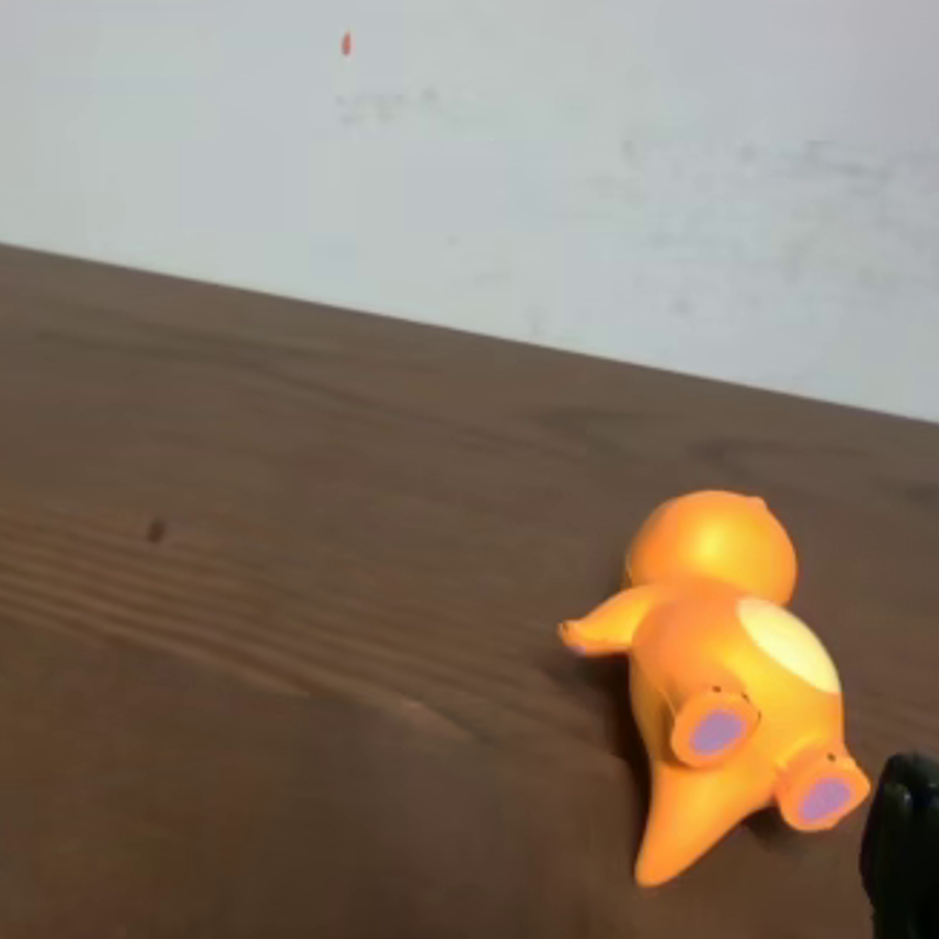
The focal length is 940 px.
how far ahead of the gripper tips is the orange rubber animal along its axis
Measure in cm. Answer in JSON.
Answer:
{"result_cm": 14.2}
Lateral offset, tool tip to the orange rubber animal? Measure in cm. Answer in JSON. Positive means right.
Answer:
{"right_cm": 9.4}
